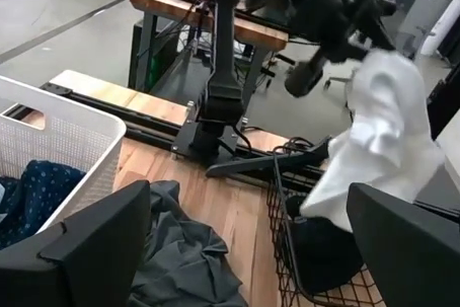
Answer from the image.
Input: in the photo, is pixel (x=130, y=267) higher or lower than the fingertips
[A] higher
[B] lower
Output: B
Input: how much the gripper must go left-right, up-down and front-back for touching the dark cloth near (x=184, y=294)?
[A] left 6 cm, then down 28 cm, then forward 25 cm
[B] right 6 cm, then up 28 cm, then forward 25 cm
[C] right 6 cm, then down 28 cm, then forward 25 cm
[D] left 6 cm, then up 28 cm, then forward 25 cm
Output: A
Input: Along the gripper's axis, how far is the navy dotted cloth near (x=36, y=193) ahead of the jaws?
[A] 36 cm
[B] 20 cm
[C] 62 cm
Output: B
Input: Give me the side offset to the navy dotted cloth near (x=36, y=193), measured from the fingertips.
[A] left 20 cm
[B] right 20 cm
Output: A
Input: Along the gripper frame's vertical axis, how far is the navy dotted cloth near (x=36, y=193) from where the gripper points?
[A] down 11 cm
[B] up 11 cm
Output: A
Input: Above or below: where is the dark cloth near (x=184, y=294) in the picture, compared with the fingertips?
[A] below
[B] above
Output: A
